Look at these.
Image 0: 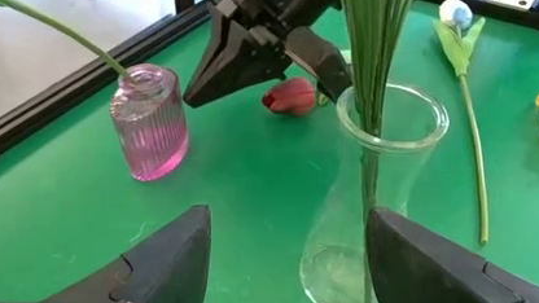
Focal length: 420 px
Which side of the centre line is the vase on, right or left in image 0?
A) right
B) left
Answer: A)
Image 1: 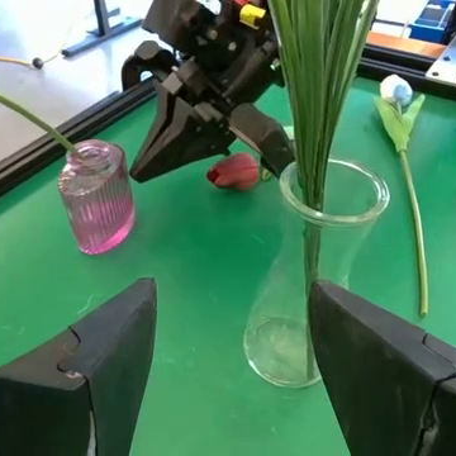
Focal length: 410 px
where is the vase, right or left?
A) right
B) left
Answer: A)
